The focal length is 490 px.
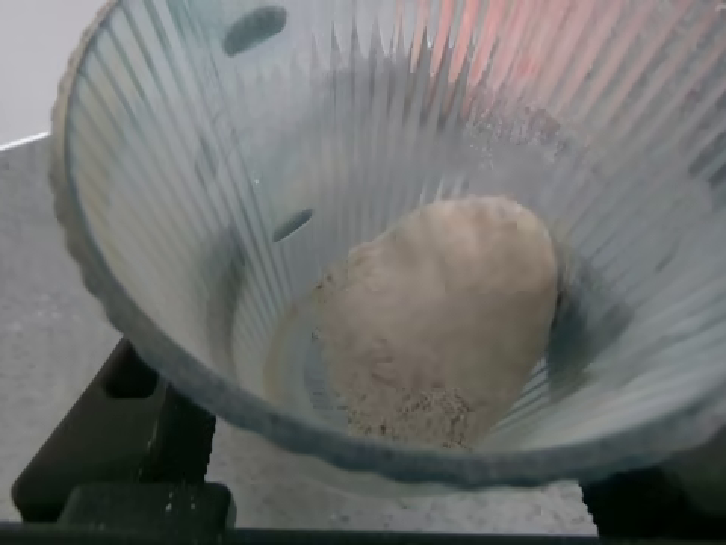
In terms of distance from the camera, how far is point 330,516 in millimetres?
279

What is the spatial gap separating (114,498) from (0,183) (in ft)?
1.576

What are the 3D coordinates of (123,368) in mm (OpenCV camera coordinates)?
(-43, 17, 85)

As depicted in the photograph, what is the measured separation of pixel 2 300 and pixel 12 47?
201 mm

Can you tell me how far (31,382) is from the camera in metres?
0.337

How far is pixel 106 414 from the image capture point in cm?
7.7

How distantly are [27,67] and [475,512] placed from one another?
46.8 centimetres

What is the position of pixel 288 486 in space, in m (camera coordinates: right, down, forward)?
(-0.045, 0.127, 0.288)

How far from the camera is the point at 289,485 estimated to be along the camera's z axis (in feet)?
0.947

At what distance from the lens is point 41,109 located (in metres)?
0.421

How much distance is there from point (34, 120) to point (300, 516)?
41.2cm

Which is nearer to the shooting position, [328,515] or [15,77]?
[328,515]

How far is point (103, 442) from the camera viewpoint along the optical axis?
0.239 ft

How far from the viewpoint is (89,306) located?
0.358 metres

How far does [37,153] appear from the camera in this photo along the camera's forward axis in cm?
43.4

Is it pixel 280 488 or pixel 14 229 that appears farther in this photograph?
pixel 14 229
